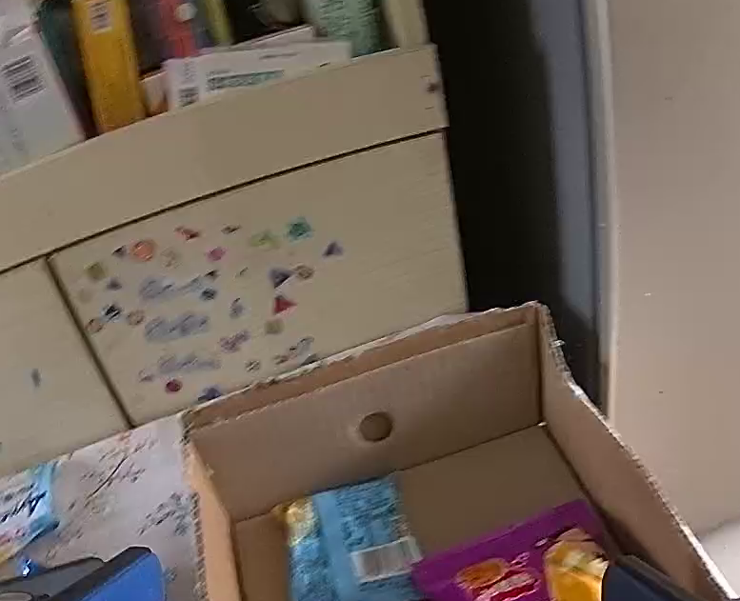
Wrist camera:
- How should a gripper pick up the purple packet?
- Gently, without crushing or puncturing it
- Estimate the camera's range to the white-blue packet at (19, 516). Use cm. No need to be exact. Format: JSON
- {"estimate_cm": 42}
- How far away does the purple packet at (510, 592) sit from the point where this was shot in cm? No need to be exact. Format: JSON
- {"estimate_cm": 27}
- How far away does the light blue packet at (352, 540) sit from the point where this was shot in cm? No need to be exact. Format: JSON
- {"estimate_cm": 33}
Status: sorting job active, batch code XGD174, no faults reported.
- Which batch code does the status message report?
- The batch code reported is XGD174.
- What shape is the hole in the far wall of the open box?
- Round
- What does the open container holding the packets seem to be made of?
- It seems to be made of brown corrugated cardboard.
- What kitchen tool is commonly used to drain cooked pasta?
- A colander
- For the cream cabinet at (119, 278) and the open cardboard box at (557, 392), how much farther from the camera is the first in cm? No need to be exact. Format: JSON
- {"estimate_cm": 8}
